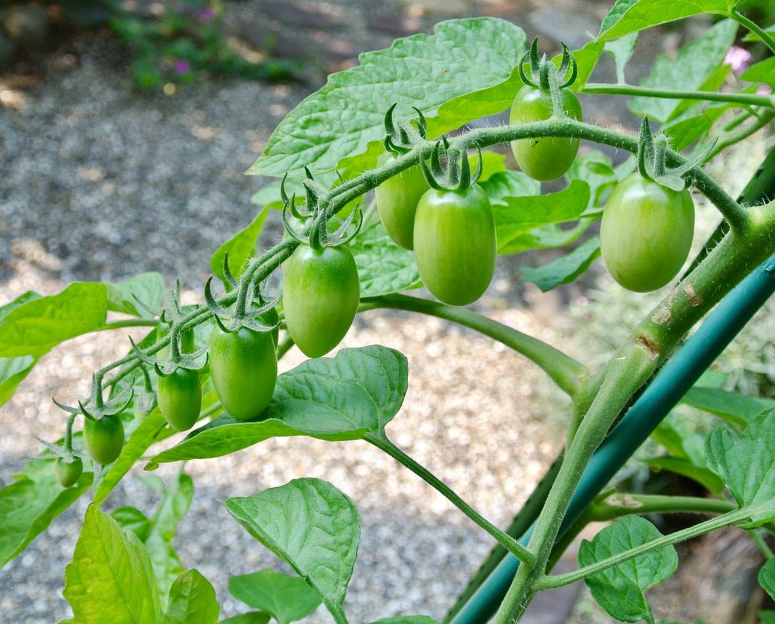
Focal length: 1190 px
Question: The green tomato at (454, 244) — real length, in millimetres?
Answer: It's 34 millimetres long.

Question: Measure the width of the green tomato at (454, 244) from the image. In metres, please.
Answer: roughly 0.024 metres

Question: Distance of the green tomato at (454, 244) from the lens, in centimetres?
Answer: Depth: 35.3 centimetres.

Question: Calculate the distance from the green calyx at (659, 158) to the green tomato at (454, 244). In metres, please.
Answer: Close to 0.064 metres.

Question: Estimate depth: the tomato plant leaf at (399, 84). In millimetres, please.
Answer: Estimated at 420 millimetres.

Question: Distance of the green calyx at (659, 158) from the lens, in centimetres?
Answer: Approximately 34.2 centimetres.

